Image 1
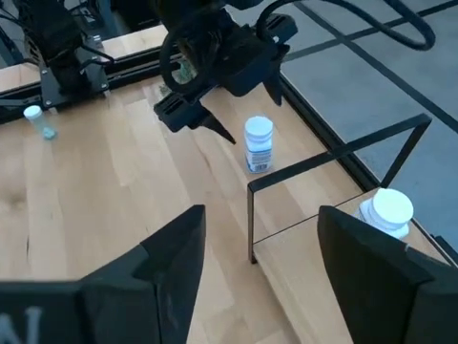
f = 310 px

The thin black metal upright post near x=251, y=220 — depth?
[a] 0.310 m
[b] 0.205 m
a
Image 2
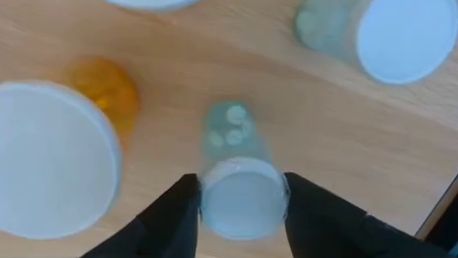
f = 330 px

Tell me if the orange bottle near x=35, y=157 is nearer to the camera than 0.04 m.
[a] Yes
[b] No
b
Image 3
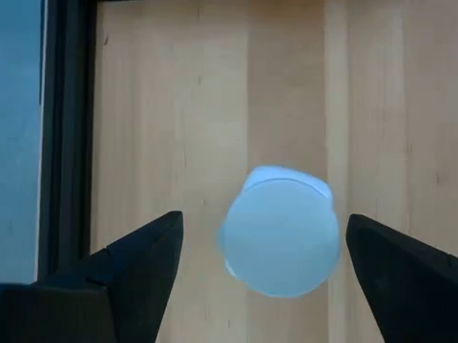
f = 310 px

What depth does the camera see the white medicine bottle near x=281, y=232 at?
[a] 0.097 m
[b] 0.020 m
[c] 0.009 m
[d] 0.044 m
a
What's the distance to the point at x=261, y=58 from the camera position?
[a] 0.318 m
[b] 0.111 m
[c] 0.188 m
c
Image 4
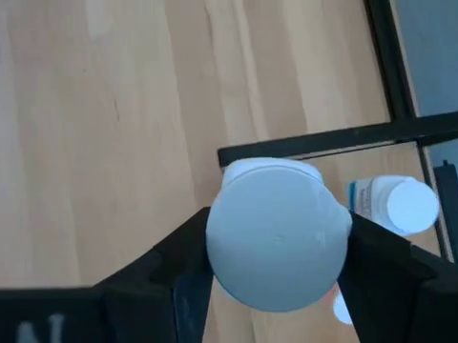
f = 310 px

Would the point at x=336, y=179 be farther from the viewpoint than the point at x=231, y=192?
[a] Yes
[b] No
a
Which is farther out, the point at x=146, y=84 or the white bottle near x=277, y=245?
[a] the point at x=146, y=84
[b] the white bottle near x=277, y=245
a
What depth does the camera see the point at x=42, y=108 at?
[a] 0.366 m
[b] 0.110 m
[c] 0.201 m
a
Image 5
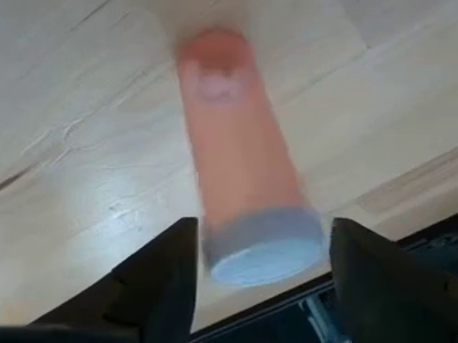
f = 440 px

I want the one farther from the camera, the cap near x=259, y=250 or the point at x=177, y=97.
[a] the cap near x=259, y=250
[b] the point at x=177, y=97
b
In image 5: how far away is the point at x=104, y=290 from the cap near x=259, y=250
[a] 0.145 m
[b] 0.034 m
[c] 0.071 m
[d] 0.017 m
b
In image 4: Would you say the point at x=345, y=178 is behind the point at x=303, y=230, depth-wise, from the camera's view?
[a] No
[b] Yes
b
